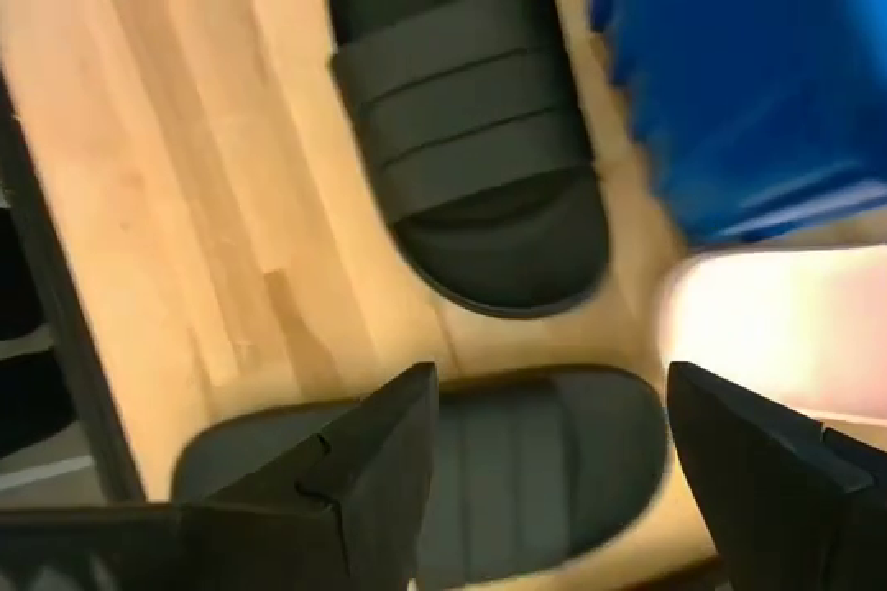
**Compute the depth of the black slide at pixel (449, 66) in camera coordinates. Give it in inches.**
8.8 in or so.

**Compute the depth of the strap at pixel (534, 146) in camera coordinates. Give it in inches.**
9.1 in or so.

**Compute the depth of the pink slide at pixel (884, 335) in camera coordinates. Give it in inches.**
11.1 in or so.

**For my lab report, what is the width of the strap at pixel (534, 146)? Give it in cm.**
roughly 2.4 cm

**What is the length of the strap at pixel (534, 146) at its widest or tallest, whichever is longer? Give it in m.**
About 0.098 m.

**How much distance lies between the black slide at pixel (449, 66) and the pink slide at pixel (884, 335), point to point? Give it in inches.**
It comes to 10.2 in.

